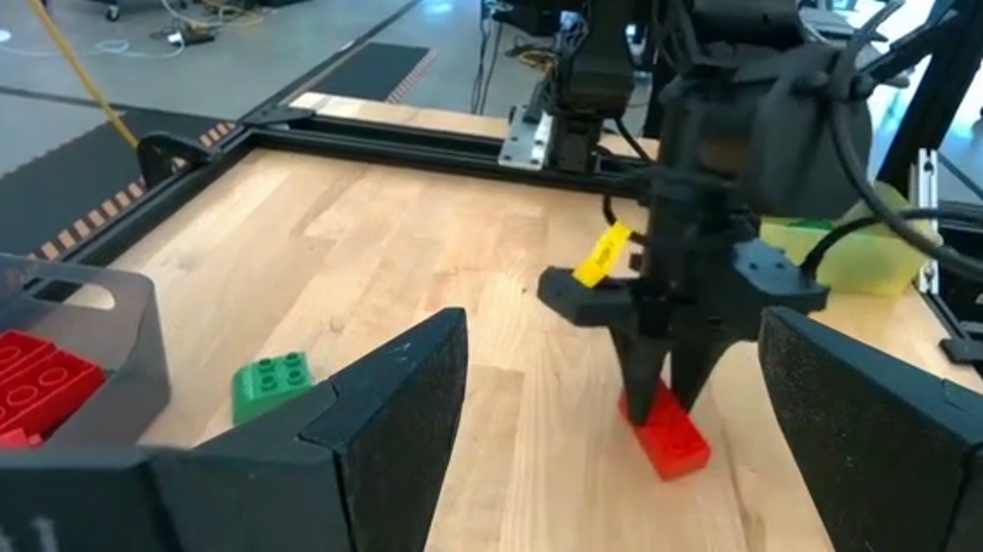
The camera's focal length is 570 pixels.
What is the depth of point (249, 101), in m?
2.784
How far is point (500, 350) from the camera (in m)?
0.424
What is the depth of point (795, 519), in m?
0.336
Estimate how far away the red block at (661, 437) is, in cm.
36.9
